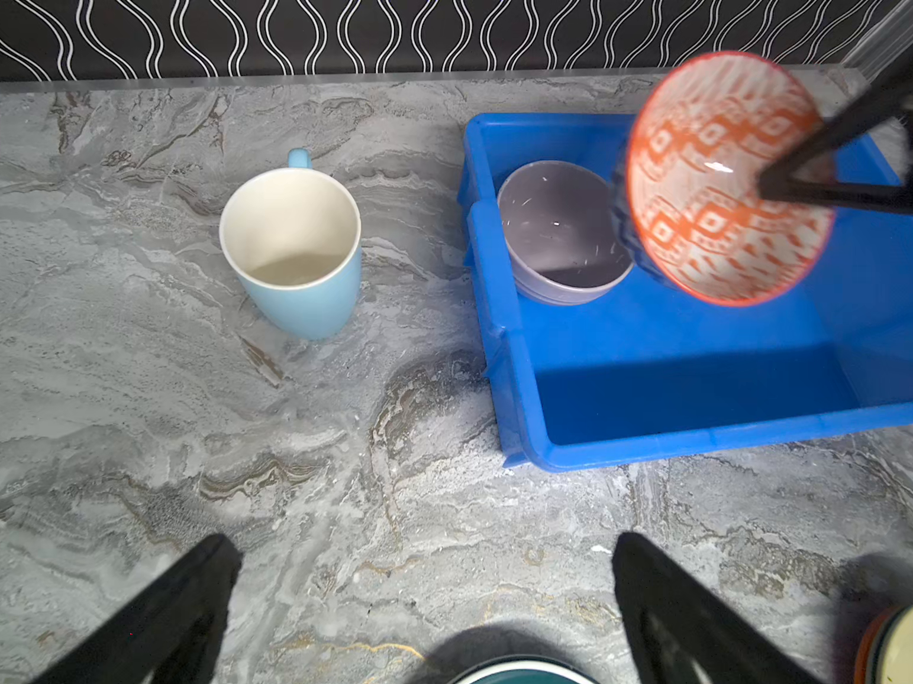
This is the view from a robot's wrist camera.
Q1. If a tag for the gripper must sit beside it facing the pale blue mug, should it go on the gripper's right or left side?
A1. Left.

Q2. When adding a border on one side to centre the pale blue mug, which side is left without a border, left or right?
A2. Right.

